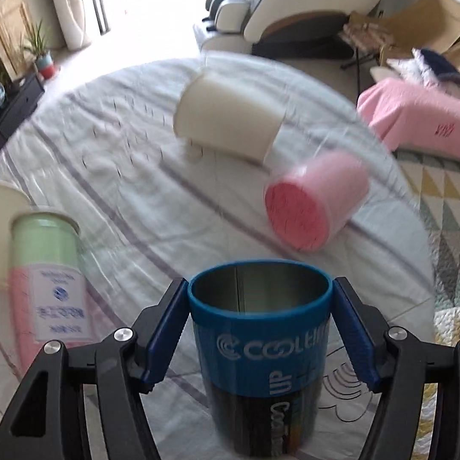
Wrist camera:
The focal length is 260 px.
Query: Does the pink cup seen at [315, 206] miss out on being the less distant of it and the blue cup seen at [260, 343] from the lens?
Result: yes
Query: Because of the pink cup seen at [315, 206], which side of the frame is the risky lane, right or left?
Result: right
